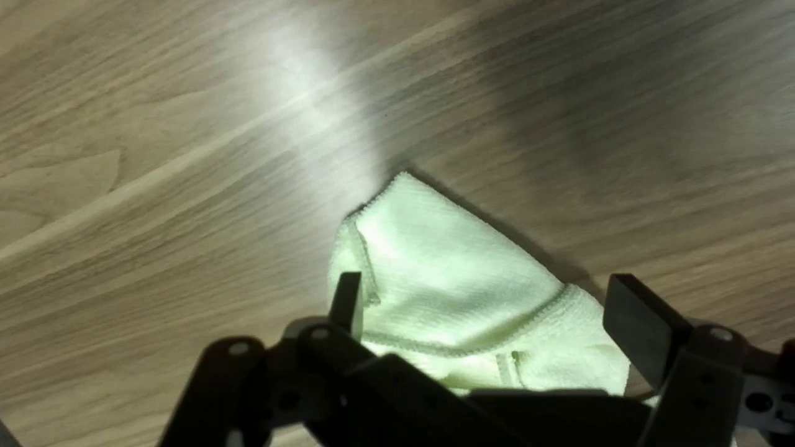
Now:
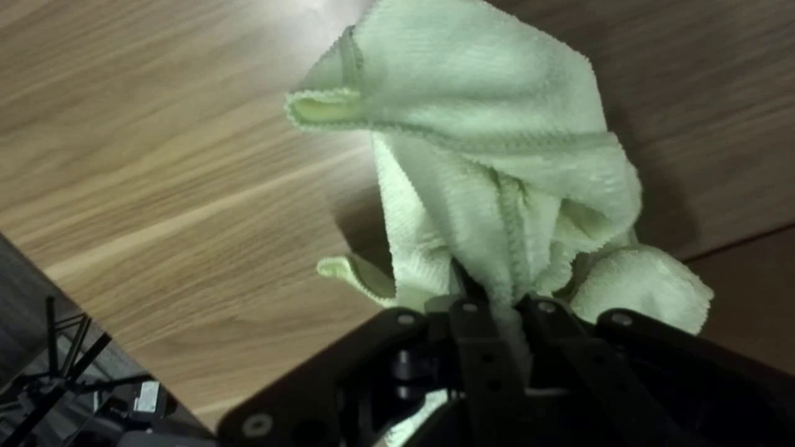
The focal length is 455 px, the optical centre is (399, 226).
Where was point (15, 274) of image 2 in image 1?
out of view
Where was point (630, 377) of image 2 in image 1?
on the gripper
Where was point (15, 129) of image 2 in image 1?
[78, 376]
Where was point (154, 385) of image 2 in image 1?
out of view
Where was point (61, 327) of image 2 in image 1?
out of view
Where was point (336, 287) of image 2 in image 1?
out of view
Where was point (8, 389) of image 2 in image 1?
out of view
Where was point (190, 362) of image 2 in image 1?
out of view
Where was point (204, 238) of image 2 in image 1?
out of view
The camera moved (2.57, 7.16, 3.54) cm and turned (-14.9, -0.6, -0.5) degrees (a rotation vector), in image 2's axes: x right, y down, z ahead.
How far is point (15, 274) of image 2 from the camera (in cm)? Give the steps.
Same point in image 1: out of view, so can't triangulate
Estimated depth ≈ 136.1 cm
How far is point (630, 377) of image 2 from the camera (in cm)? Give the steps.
Same point in image 1: it moves with the camera, so can't triangulate
Estimated depth ≈ 9.1 cm
